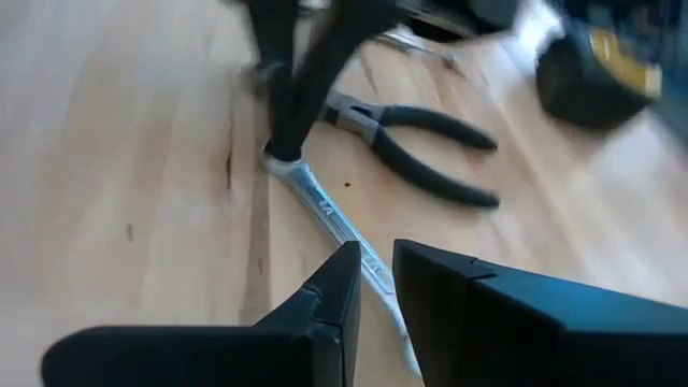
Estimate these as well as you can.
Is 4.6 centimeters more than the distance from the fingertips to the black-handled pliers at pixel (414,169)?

No

